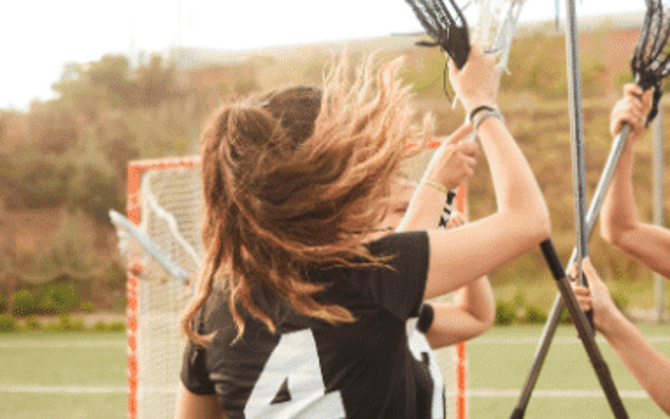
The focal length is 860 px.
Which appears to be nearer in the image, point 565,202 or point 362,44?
point 565,202

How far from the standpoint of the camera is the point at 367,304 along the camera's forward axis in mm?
1608

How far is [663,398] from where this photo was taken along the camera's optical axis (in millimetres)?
2359

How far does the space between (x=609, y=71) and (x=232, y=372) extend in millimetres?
36249

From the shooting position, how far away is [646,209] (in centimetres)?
2466

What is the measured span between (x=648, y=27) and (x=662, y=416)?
6.21m

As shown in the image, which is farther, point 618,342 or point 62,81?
point 62,81

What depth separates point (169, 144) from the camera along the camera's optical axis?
29.8 metres

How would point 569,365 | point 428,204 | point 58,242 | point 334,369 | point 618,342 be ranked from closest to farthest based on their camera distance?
point 334,369
point 428,204
point 618,342
point 569,365
point 58,242

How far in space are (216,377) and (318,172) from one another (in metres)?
0.49

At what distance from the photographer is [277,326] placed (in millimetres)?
1674

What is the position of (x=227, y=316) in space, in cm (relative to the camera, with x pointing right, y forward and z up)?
(-21, 177, -22)

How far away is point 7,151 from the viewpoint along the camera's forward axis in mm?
30195

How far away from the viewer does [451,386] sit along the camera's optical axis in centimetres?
614

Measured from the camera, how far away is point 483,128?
1820 millimetres

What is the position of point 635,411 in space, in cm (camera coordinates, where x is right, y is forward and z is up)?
(297, 814, -200)

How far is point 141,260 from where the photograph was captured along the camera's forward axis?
629cm

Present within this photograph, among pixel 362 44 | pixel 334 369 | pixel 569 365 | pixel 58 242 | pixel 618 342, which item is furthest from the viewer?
pixel 362 44

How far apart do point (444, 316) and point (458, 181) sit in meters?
0.65

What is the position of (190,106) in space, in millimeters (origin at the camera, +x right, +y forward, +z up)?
(-5349, 33343, 3881)

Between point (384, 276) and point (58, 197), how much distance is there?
2949 cm

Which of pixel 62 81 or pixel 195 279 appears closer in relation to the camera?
pixel 195 279

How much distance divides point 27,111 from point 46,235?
27.3ft
